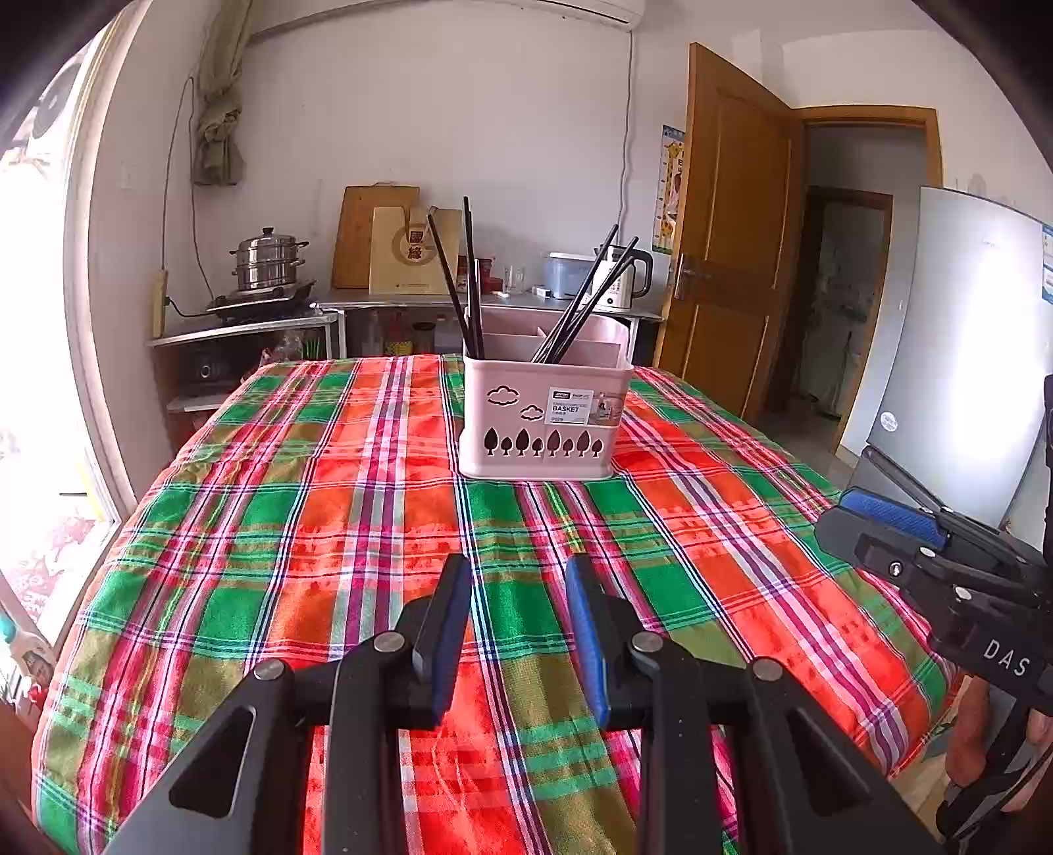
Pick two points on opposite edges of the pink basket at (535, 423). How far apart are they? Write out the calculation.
True size ≈ 14.0 cm
Edges: (465, 391), (624, 400)
Size in pixels = sqrt((624 - 465)^2 + (400 - 391)^2) = 159 px
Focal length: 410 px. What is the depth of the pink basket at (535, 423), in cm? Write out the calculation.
Distance from the camera = focal length * true size / size in pixels = 410 * 14.0 / 159 = 36.1 cm
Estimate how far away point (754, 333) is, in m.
1.60
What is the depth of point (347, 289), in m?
1.38
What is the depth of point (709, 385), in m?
1.65
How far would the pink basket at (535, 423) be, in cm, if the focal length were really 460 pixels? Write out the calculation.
Distance from the camera = focal length * true size / size in pixels = 460 * 14.0 / 159 = 40.5 cm
